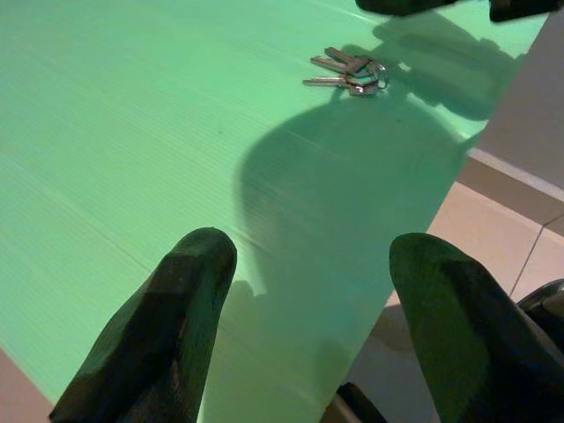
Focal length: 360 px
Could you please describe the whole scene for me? A bunch of metal keys lies on a large green surface, with shadows falling across it. Two dark gripper fingers reach in from the bottom of the picture, and other dark shapes show at the top right. Pale floor tiles can be seen on the right-hand side.
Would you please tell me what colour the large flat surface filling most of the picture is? The large flat surface is green.
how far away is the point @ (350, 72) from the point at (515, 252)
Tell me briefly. approx 71.3 cm
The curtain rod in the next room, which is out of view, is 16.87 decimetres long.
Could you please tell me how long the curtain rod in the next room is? The curtain rod in the next room is 16.87 decimetres long.
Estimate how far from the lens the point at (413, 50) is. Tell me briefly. The depth is 26.1 cm.
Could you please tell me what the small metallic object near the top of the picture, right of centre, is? It is a bunch of keys on a ring.
